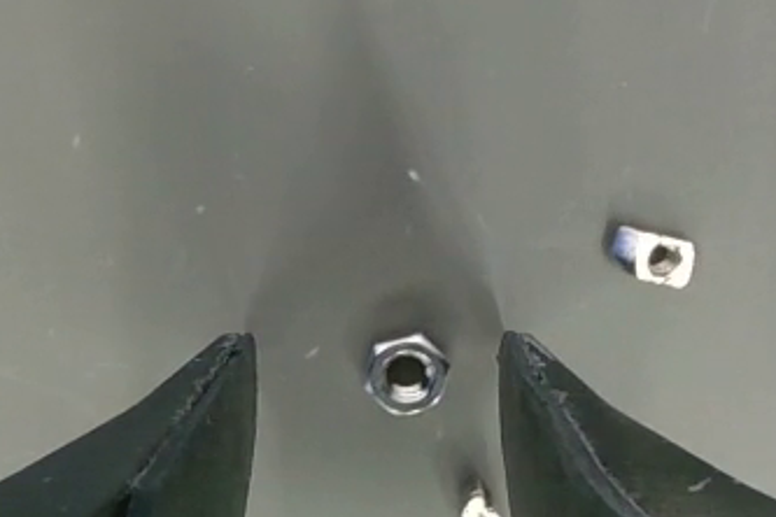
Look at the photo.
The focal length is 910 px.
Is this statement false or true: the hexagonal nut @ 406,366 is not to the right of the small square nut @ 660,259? true
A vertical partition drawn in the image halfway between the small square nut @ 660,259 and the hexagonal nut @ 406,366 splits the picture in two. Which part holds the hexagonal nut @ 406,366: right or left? left
